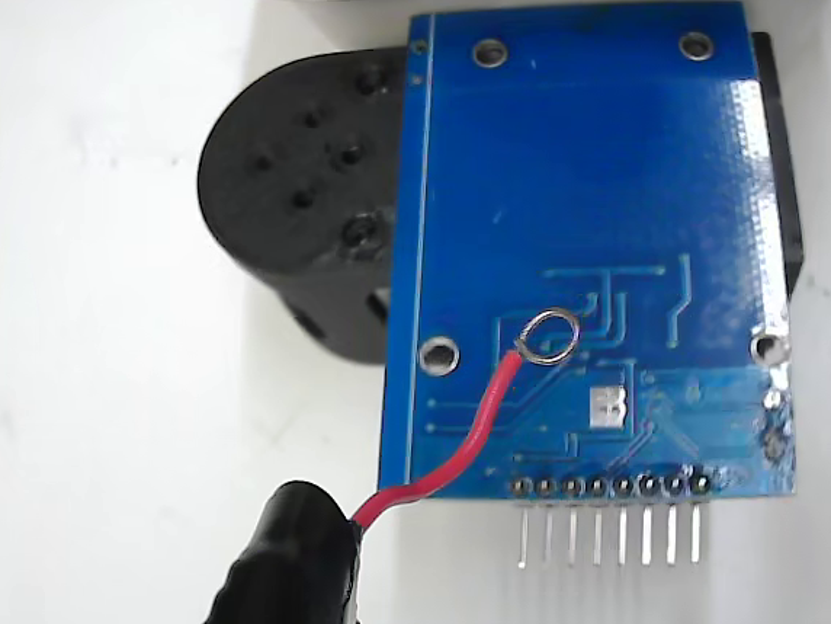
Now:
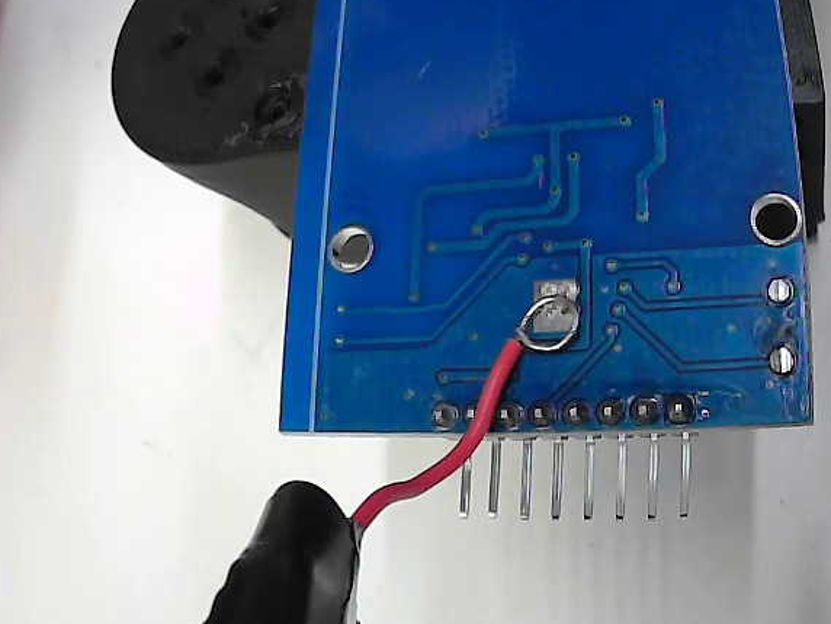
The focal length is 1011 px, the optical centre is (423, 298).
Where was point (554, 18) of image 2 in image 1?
[604, 184]
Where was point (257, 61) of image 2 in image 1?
[343, 191]
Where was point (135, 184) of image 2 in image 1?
[150, 278]
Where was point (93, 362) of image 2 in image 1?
[108, 438]
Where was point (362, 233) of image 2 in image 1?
[447, 344]
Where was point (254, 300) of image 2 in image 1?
[271, 393]
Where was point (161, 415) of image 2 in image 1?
[178, 489]
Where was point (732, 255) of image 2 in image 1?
[738, 373]
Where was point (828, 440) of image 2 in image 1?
[768, 520]
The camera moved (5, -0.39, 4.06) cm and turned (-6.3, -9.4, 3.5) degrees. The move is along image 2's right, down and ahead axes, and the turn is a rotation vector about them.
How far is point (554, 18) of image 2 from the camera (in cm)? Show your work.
In image 1: (604, 184)
Lens distortion: too large to triangulate
Depth by eye ~ 16.4 cm
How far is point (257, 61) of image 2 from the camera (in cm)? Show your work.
In image 1: (343, 191)
Lens distortion: too large to triangulate
Depth by eye ~ 19.2 cm
